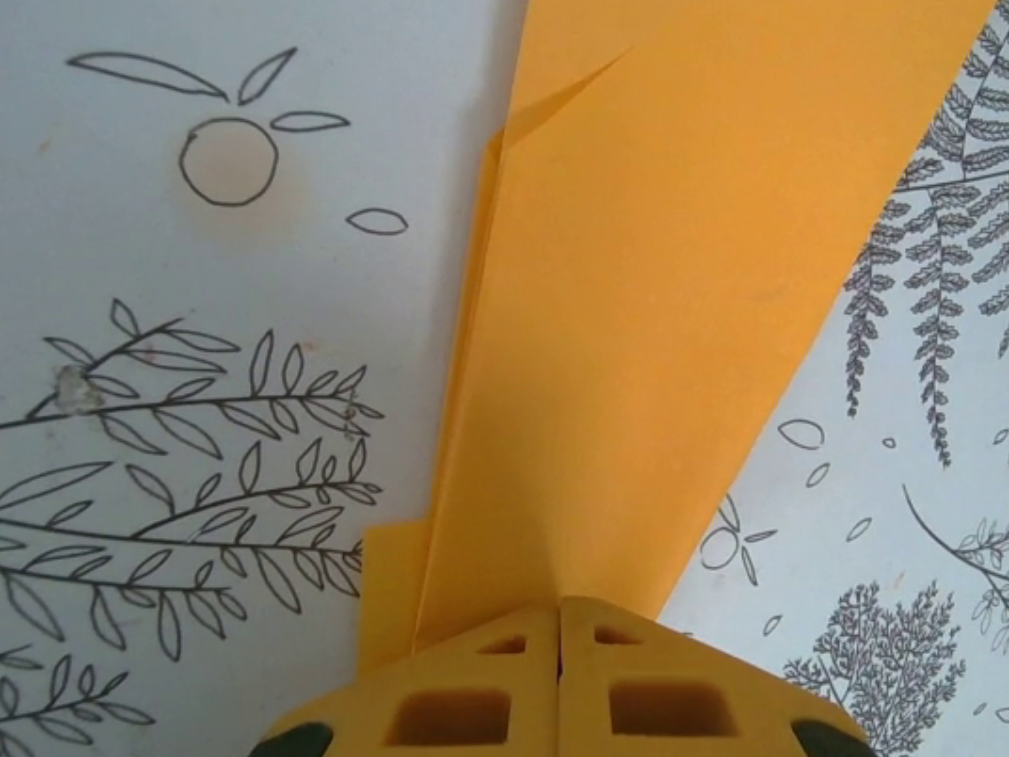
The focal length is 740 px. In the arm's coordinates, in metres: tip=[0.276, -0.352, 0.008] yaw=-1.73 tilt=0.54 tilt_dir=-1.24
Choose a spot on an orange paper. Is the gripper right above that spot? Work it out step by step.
Orange paper: pixel (725, 98)
Going straight down, the gripper lands at: (552, 632)
Gap right in the picture ≈ 0.024 m
Gap up in the picture ≈ 0.067 m
Picture right, in the arm's axes = (cos(yaw), sin(yaw)) = (cos(-1.73), sin(-1.73)) = (-0.159, -0.987)
Picture up, in the arm's axes = (-sin(yaw), cos(yaw)) = (0.987, -0.159)
Move = gap right · picture right + gap up · picture up = 0.024 · (-0.159, -0.987) + 0.067 · (0.987, -0.159) = (0.062, -0.034) m
Target = tip + move = (0.276, -0.352) + (0.062, -0.034) = (0.338, -0.386) m
Length of the move = √(0.062² + (-0.034)²) = 0.071 m
Lined up (within 0.02 m)? 0.071 ≥ 0.02, so no
